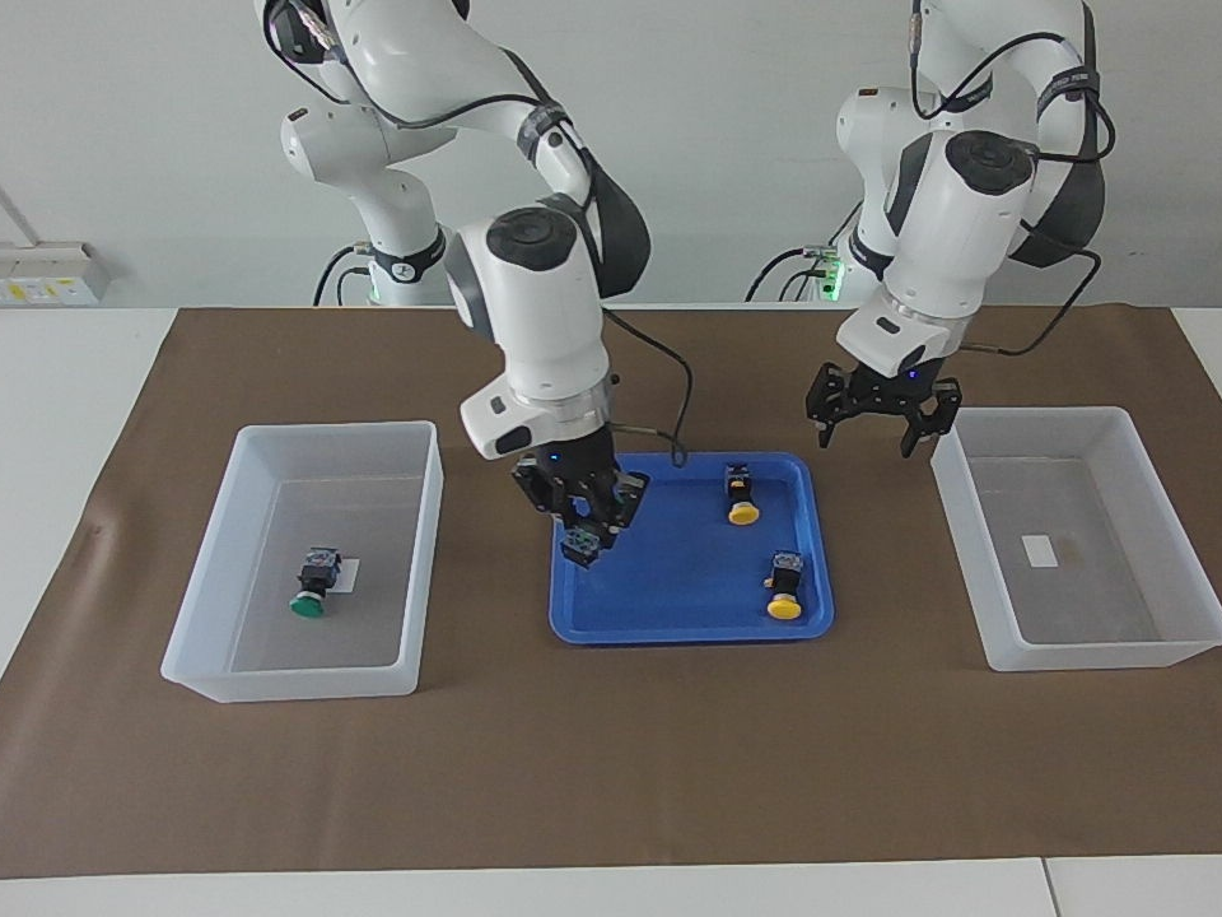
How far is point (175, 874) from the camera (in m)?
0.768
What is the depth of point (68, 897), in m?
0.755
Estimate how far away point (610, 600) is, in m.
0.946
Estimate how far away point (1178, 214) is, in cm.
192.8
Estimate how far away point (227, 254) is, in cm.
190.1
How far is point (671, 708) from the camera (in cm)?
87.3
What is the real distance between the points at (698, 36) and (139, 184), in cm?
126.3
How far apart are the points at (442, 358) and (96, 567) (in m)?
0.510
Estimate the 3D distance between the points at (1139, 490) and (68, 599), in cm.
131.8
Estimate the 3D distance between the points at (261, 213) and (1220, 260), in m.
2.407
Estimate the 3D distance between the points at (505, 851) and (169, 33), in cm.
158.0
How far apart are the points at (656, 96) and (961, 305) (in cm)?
116.4
